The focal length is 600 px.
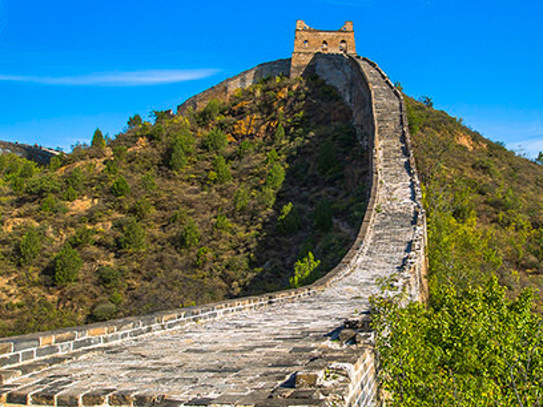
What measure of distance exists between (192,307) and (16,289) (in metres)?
11.4

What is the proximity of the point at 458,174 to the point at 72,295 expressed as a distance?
13820mm

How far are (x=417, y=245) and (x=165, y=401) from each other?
1034 centimetres

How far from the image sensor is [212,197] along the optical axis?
2480 cm

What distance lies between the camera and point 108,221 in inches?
905

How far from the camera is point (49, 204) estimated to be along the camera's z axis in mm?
23452

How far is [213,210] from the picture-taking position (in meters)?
23.8

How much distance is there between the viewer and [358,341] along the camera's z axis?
5719 millimetres

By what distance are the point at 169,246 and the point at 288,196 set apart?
5.03 metres

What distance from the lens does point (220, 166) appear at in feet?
85.3

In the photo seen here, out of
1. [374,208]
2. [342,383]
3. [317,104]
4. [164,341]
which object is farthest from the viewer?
[317,104]

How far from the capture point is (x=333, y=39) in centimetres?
3705

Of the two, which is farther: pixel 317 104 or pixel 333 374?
pixel 317 104

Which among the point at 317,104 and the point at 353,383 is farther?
the point at 317,104

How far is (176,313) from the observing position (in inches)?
366

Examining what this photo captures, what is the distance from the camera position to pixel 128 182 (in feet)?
82.7

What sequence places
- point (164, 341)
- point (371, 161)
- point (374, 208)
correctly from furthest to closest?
point (371, 161) → point (374, 208) → point (164, 341)

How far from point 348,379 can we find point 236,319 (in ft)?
17.7

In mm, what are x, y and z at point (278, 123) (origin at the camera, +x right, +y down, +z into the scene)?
(568, -4013, 30199)

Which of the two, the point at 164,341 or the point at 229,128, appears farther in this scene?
the point at 229,128

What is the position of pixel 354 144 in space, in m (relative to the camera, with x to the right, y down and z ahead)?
(3.78, -2.60, 25.97)

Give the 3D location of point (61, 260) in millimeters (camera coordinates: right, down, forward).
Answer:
(-6149, 1731, 19526)

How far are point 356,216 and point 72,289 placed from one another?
904 centimetres
